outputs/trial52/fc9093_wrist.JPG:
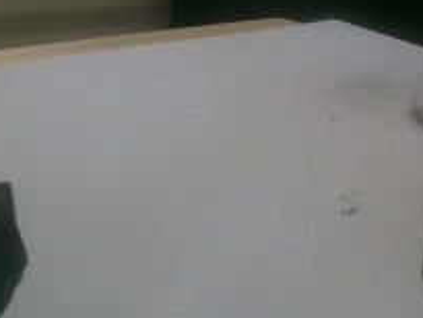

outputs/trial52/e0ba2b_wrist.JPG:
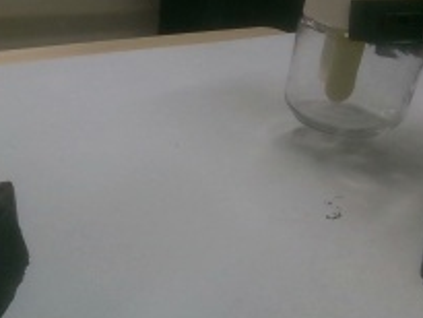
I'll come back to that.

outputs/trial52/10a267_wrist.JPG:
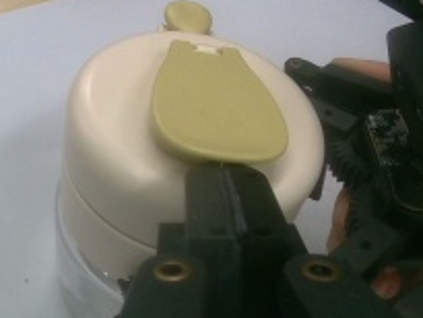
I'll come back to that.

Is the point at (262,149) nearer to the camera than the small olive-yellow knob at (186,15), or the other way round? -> the point at (262,149)
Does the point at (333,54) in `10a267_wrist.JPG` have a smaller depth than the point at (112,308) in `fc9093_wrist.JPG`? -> nope
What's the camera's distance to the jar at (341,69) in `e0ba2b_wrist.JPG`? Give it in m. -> 0.289 meters
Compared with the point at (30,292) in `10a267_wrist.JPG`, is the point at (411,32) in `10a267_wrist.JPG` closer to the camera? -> yep
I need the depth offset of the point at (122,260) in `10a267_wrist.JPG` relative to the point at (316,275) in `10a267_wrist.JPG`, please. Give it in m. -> 0.040 meters
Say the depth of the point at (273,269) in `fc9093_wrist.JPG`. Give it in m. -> 0.214 meters
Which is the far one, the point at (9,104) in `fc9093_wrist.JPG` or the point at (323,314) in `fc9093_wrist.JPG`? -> the point at (9,104) in `fc9093_wrist.JPG`
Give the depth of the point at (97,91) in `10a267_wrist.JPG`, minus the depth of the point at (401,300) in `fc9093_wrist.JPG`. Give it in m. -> -0.102 meters
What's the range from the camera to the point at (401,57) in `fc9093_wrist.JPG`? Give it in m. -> 0.576 meters
